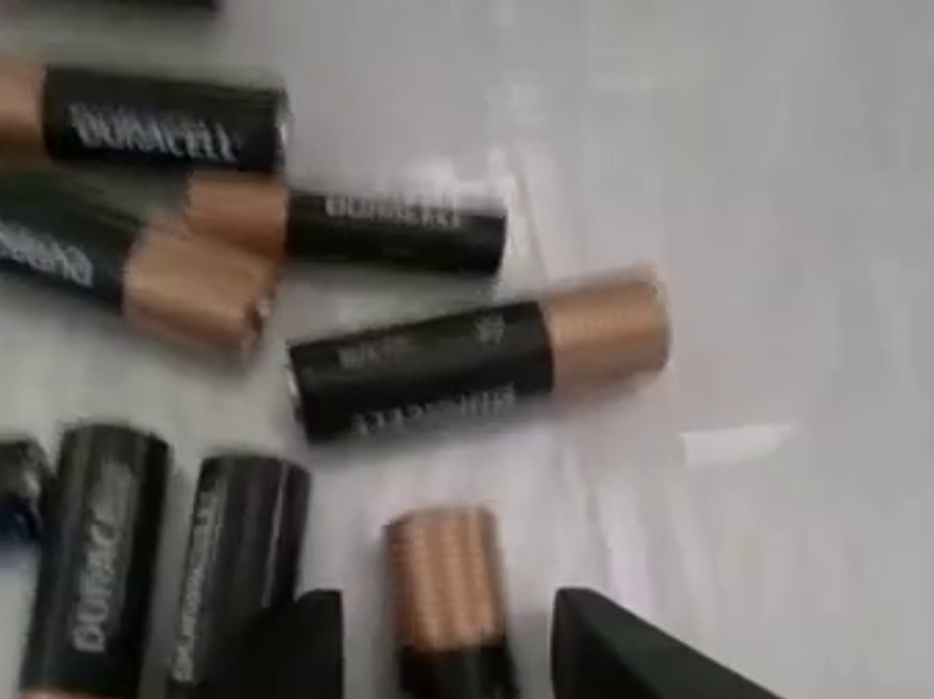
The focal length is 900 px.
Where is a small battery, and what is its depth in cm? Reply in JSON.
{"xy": [109, 487], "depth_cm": 10.5}
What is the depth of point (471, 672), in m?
0.10
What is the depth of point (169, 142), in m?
0.12
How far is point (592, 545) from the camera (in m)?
0.12
